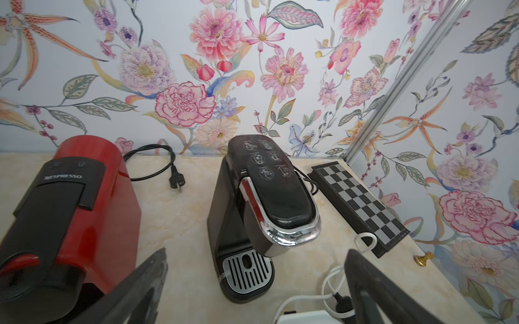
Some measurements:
claw tip to the red coffee machine at (x=69, y=245) distance:
8 in
the black coffee machine at (x=263, y=218) depth:
9 in
